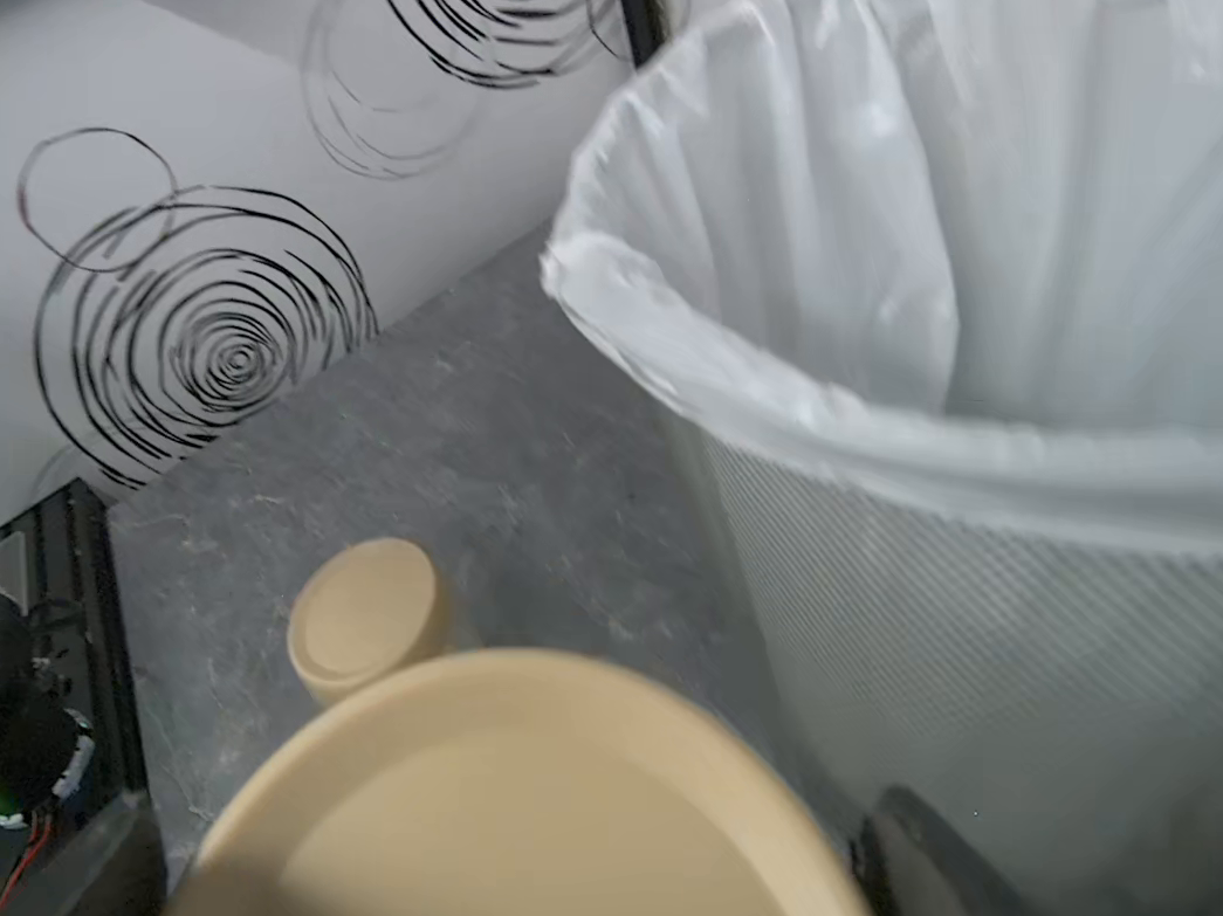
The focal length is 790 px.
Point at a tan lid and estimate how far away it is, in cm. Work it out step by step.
Position in the image: (373, 603)
Edges: (290, 649), (441, 580)
Size in the image = √((441 − 290)² + (649 − 580)²) = 166 px
Actual size ≈ 8.1 cm
Distance = focal length × actual size ÷ size in the image = 790 × 8.1 ÷ 166 = 38.5 cm
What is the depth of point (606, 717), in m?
0.089
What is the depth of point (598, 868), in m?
0.085
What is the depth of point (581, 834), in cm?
8.6
